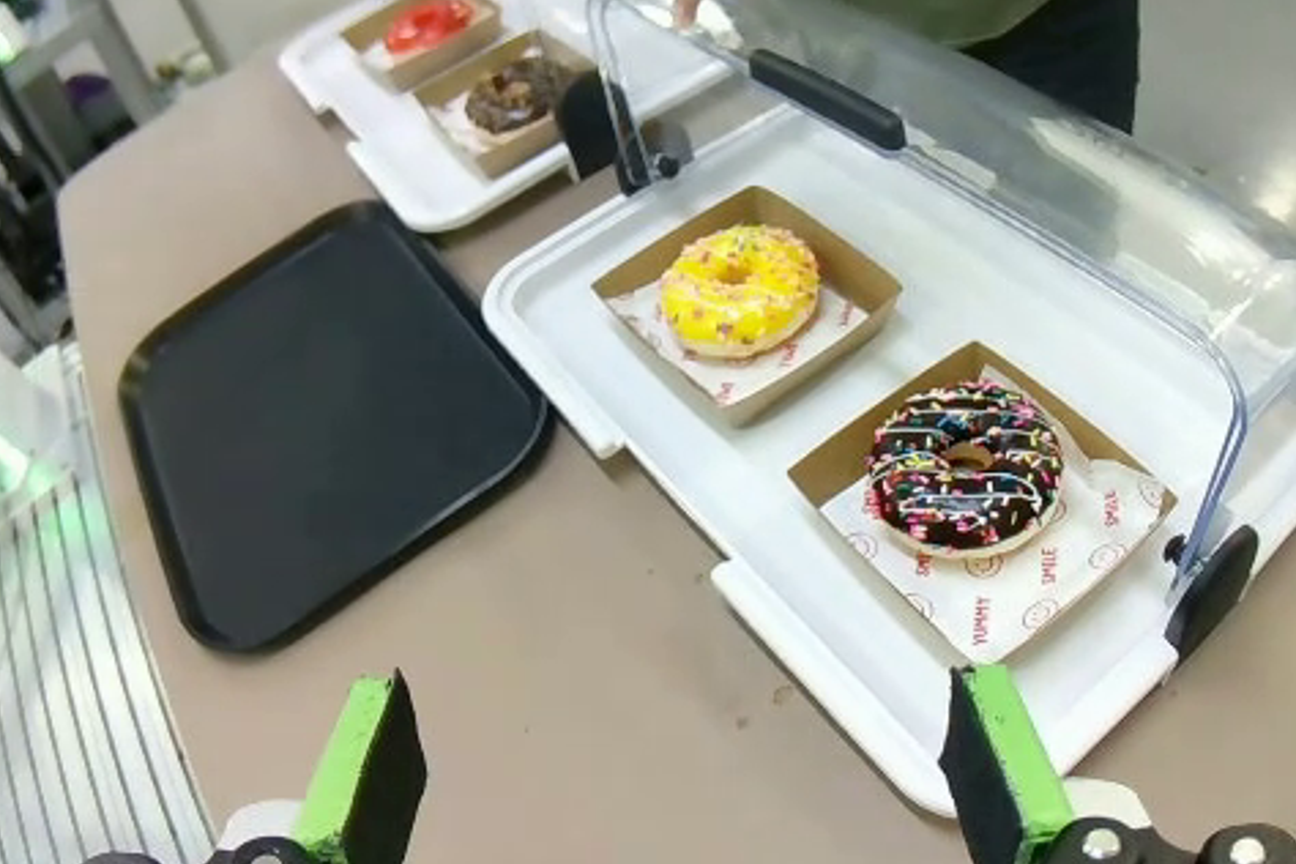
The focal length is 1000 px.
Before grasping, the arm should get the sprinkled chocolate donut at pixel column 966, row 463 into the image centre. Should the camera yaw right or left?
Right.
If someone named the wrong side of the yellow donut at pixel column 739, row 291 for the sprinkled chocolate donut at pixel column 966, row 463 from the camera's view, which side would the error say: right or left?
Left.
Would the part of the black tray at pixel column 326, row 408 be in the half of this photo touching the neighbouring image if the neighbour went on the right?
No.
